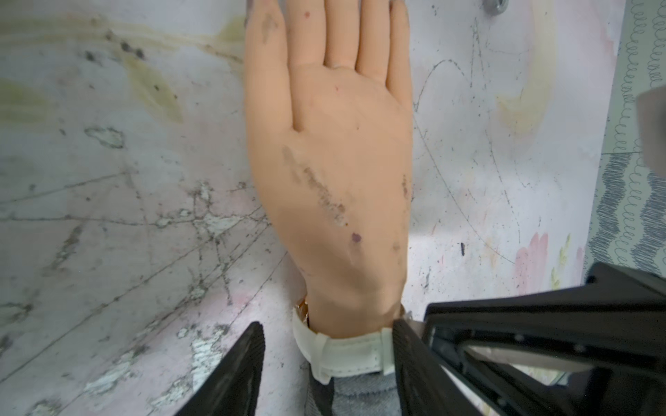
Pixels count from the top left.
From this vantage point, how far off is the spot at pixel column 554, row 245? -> Roughly 0.345 metres.
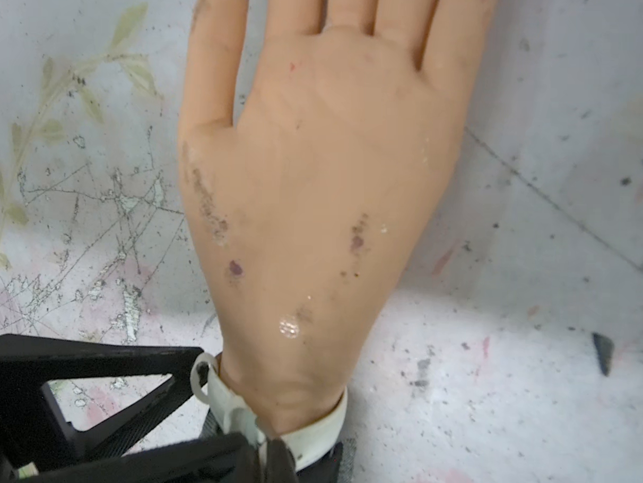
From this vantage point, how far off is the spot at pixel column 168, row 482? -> Roughly 0.085 metres.
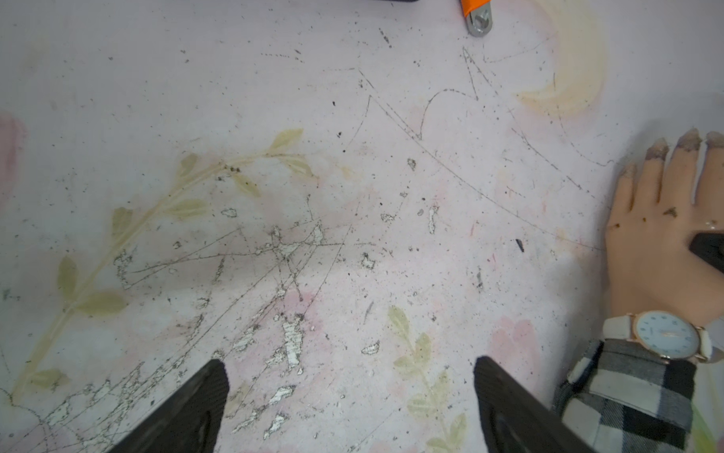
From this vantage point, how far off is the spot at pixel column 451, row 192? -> Roughly 0.242 metres.
